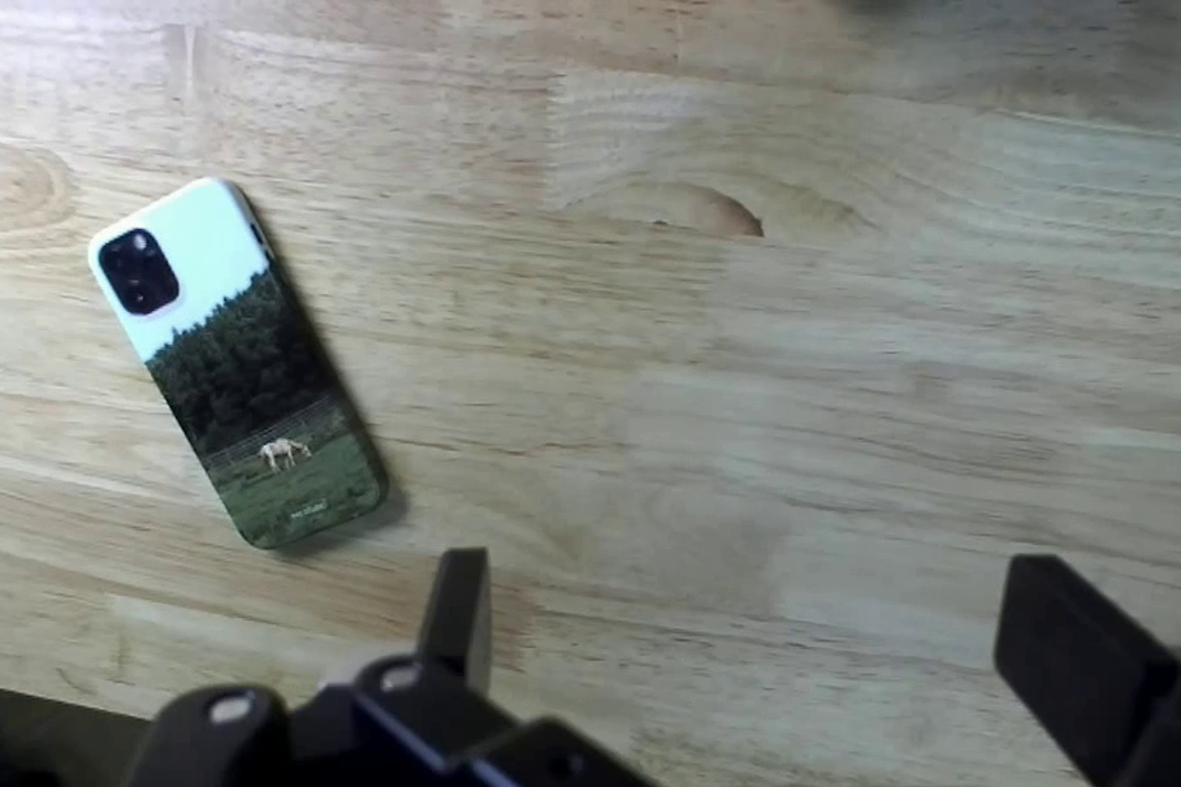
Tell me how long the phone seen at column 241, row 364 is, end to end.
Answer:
15.5 cm
